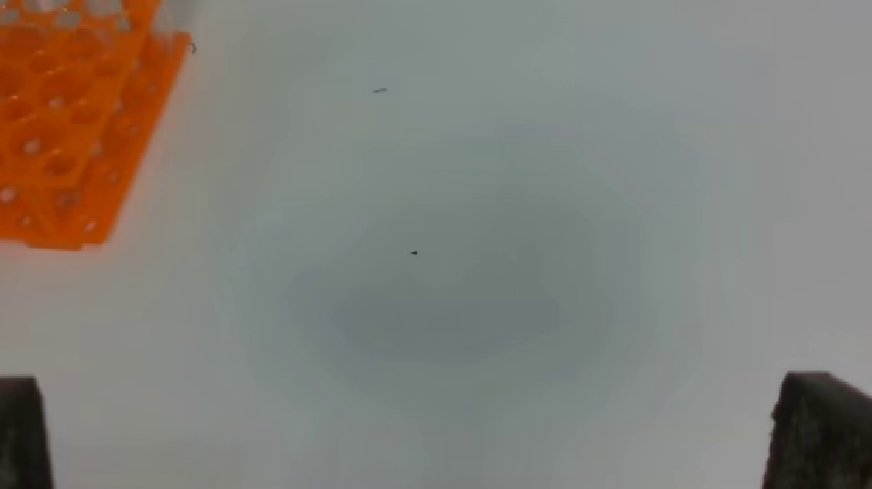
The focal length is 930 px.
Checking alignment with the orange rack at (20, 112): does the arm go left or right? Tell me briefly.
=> Confirmed: left.
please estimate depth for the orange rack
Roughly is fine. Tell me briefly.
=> Roughly 0.48 m from the viewpoint.
